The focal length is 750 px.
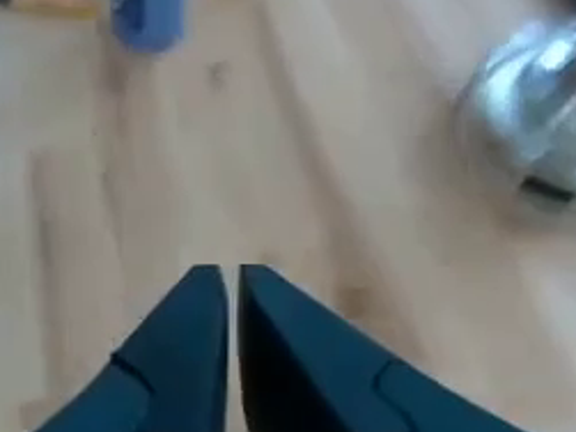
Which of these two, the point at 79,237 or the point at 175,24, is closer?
the point at 79,237

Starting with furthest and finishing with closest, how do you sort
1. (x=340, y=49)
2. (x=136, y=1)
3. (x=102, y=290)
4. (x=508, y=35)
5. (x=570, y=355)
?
(x=508, y=35) → (x=340, y=49) → (x=136, y=1) → (x=570, y=355) → (x=102, y=290)

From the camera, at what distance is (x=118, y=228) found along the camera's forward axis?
41.2cm

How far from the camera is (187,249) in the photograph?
414 millimetres

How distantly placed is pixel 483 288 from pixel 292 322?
1.190ft

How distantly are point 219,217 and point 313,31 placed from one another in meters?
0.17

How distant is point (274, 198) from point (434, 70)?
15.9 centimetres

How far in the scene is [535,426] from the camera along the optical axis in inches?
15.49

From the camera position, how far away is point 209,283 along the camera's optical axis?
0.317 ft

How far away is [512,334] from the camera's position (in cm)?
41.9

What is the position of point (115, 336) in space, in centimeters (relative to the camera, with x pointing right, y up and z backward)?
(-8.9, -6.2, -37.9)

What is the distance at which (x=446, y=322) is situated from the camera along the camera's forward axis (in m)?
0.42

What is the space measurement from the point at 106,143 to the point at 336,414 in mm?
397

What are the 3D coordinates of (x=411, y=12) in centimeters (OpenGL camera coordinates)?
(8.7, 14.6, -54.8)

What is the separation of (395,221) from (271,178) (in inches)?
2.98

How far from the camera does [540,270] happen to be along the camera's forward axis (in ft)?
1.46

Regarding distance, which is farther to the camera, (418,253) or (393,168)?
(393,168)

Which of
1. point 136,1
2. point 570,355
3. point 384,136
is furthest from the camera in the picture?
point 384,136

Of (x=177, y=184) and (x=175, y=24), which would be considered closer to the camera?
(x=177, y=184)

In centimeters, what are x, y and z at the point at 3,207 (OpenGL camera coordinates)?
(-16.1, 0.4, -40.6)

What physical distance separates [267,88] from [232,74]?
25 mm

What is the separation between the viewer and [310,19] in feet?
1.74

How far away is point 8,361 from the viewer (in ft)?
1.18
